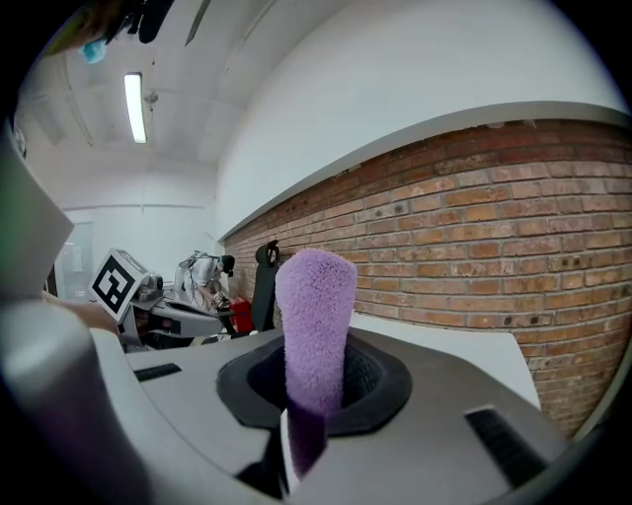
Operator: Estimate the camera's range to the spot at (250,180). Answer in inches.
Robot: 48.2 in
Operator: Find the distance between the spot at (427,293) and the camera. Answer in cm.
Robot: 46.4 cm
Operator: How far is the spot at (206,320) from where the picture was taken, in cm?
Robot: 17.4 cm
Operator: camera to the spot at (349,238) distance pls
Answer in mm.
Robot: 701 mm
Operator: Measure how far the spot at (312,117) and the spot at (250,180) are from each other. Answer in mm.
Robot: 839 mm
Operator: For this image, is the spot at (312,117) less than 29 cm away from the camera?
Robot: No
